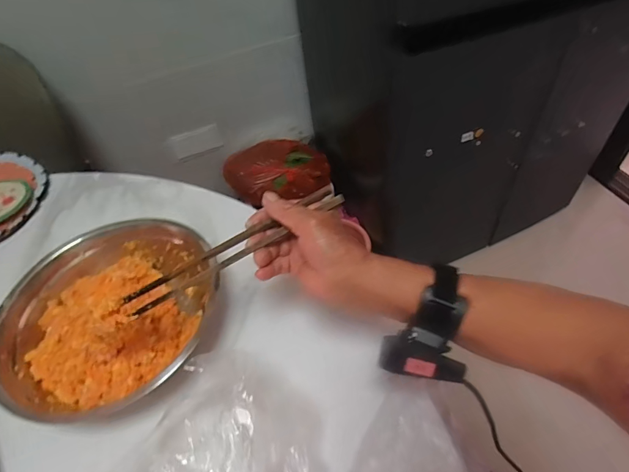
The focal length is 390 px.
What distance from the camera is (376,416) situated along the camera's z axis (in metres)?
0.381

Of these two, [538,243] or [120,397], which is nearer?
[120,397]

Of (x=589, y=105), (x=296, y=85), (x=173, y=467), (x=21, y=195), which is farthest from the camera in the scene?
(x=296, y=85)

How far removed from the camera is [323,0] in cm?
119.7

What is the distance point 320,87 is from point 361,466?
1274 mm

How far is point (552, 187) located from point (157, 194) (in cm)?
142.4

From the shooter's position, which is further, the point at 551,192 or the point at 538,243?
the point at 538,243

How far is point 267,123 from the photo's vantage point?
152.1cm

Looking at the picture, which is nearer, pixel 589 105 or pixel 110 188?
pixel 110 188

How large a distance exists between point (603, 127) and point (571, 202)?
39.0 cm

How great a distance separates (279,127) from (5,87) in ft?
2.612

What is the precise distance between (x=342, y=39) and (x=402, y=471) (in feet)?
4.043

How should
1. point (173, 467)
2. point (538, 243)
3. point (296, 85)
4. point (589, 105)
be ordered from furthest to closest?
point (538, 243) > point (296, 85) > point (589, 105) > point (173, 467)

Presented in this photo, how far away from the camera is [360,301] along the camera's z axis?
33.2 cm

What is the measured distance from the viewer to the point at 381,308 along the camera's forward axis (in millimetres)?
326

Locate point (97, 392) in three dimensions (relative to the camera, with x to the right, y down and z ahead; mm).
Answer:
(-214, 156, 410)

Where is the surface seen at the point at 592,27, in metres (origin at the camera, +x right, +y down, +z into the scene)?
(0.664, -0.498, 0.880)

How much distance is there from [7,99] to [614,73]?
1.637 metres

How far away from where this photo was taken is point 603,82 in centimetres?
103.5

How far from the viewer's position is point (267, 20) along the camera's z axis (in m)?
1.312

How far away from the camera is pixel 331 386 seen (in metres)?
0.417

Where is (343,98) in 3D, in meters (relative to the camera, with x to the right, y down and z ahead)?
(0.104, -0.479, 1.362)

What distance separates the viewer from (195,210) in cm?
60.2
